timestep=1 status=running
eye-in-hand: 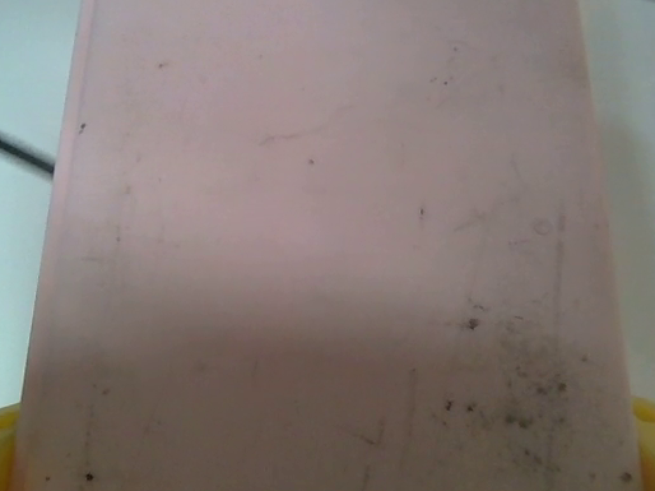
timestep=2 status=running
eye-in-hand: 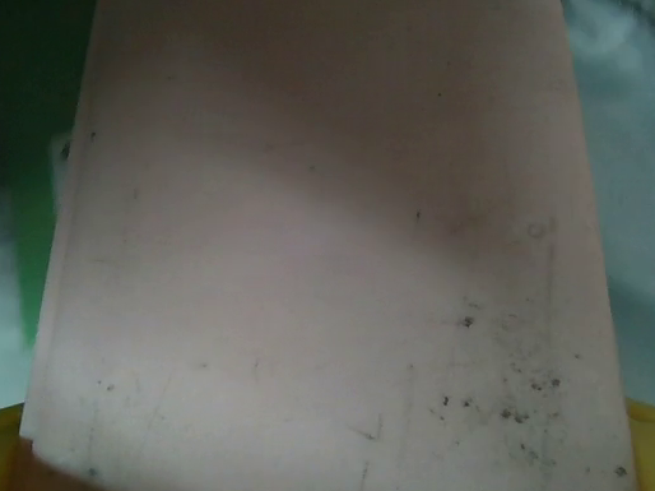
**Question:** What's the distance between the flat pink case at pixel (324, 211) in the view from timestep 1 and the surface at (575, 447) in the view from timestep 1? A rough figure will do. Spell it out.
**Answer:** four centimetres

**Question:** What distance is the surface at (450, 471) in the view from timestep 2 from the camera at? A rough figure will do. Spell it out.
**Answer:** six centimetres

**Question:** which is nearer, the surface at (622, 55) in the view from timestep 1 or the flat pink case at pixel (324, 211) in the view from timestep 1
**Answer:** the flat pink case at pixel (324, 211) in the view from timestep 1

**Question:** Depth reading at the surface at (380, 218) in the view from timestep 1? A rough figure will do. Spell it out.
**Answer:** seven centimetres

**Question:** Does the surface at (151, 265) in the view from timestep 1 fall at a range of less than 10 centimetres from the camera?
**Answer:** yes

